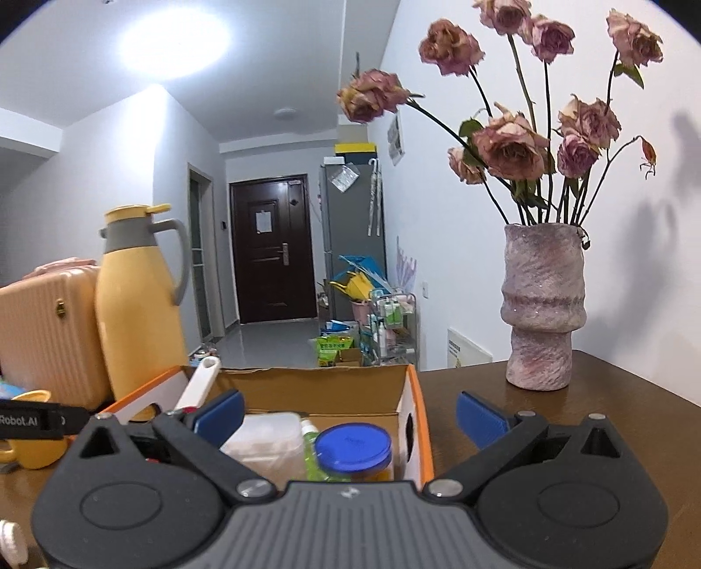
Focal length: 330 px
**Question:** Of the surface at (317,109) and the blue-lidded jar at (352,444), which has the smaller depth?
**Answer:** Looks like the blue-lidded jar at (352,444).

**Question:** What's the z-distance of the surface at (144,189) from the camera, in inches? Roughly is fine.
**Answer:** Maybe 89 in.

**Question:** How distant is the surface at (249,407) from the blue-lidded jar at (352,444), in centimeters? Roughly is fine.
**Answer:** 22 cm

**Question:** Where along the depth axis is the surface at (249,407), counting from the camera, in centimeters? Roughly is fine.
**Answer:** That's 43 cm.

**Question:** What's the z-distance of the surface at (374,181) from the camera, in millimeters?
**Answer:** 2877 mm from the camera.

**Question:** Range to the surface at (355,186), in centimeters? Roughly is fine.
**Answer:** It's 289 cm away.

